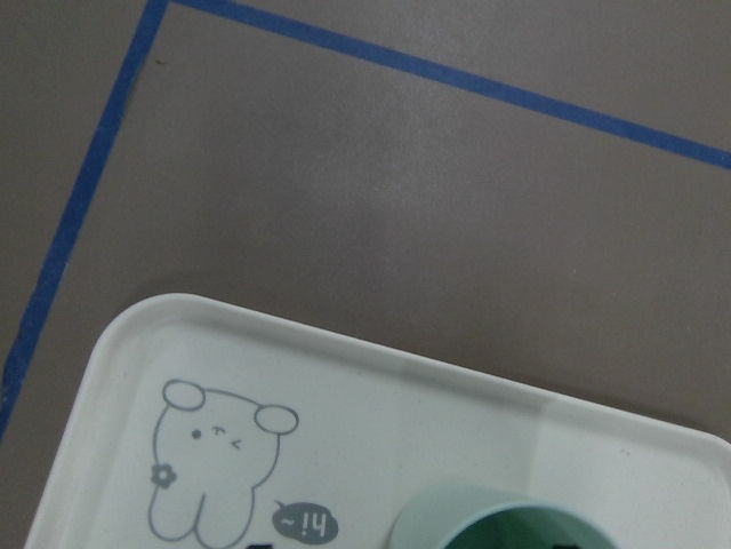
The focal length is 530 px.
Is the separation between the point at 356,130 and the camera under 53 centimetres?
yep
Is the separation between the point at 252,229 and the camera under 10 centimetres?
nope
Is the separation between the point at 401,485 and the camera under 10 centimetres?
nope
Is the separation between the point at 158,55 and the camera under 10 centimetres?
nope
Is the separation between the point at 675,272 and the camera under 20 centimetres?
nope
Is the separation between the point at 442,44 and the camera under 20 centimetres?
nope
